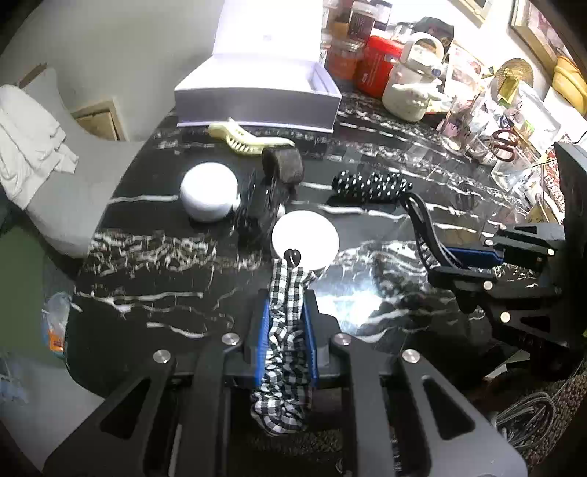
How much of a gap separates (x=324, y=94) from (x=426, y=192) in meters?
0.19

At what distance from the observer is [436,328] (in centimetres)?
15.7

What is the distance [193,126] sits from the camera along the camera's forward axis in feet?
0.89

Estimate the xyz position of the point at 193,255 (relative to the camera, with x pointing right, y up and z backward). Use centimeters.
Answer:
(-7.5, -1.7, -17.0)

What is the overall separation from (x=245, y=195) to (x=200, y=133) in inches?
5.92

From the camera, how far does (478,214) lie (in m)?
0.25

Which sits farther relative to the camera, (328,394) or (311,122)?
(311,122)

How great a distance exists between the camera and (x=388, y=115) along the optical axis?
0.38m

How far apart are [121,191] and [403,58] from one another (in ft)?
1.60

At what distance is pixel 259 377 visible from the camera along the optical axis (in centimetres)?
6.6

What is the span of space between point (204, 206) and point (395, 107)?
40.9cm

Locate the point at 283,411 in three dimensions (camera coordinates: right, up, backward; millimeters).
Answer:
(-1, -80, -79)

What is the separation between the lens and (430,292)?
176 mm

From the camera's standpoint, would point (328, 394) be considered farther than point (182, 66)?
No

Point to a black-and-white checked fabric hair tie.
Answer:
(285, 352)

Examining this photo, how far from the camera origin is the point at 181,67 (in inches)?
20.36

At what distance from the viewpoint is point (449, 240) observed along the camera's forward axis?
0.705 feet
